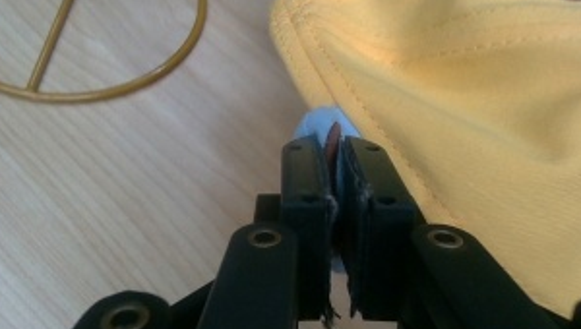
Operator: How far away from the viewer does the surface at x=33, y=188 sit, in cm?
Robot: The depth is 20.7 centimeters.
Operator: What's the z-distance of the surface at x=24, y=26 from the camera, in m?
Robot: Close to 0.239 meters.
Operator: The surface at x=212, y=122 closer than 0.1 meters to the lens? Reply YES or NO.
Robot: NO
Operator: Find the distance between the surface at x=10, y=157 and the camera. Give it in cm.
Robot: That's 20.9 centimeters.
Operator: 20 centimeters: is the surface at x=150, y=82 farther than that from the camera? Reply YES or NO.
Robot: YES
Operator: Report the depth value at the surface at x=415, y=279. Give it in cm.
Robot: About 7.1 centimeters.
